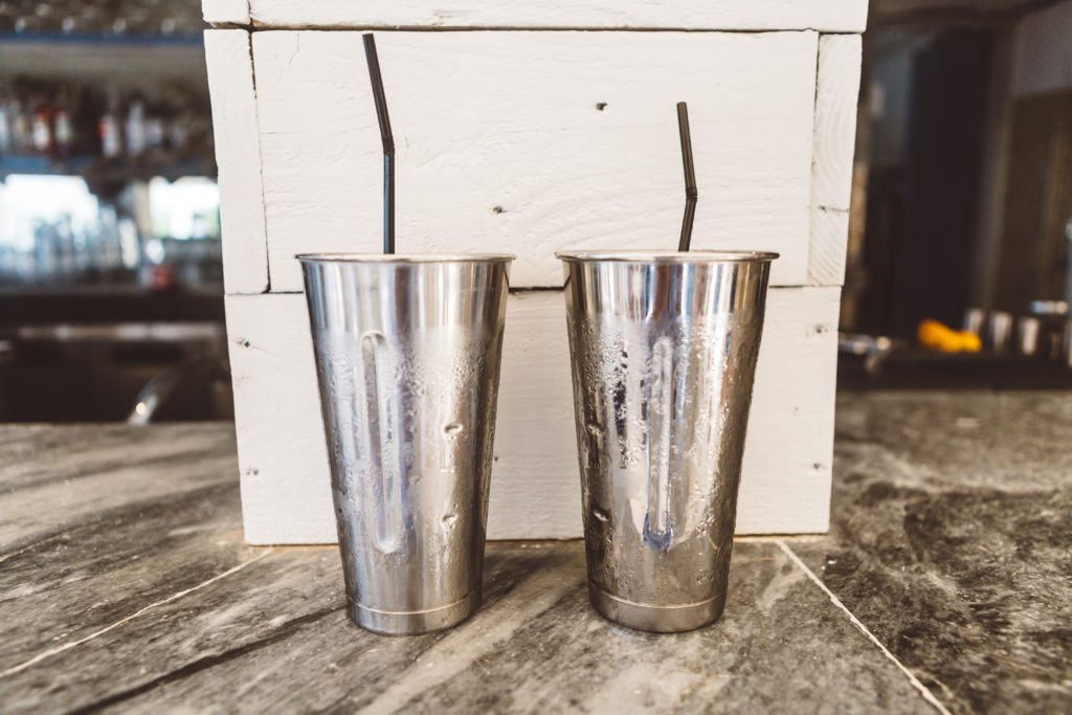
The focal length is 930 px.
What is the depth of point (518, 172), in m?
0.51
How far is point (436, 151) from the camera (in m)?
0.51
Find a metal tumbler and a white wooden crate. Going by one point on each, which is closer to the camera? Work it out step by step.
Metal tumbler: at (409, 425), depth ≈ 40.2 cm
White wooden crate: at (532, 420), depth ≈ 52.9 cm
Comparison: 40.2 < 52.9
Closer to the camera: metal tumbler
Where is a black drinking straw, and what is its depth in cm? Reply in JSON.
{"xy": [387, 140], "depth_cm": 43.4}
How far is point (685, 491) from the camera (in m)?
0.41
